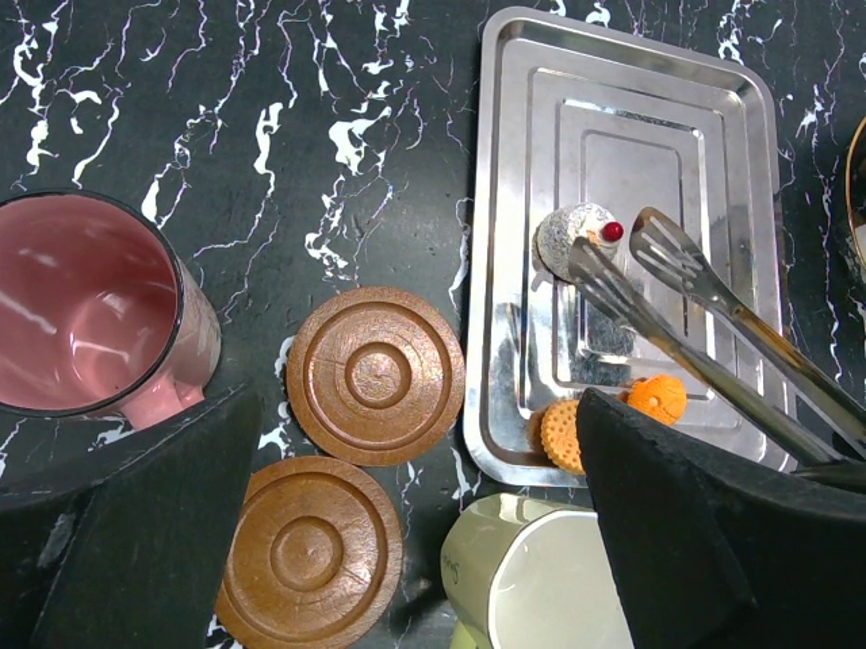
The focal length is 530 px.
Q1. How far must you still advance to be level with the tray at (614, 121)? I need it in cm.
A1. 30.7 centimetres

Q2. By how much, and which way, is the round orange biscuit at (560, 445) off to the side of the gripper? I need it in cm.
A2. 8.8 centimetres to the right

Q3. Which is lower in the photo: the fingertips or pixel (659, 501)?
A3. pixel (659, 501)

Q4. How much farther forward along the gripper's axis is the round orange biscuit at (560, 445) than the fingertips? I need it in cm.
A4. 7.7 centimetres

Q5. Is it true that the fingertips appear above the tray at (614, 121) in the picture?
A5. nope

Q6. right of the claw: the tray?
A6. yep

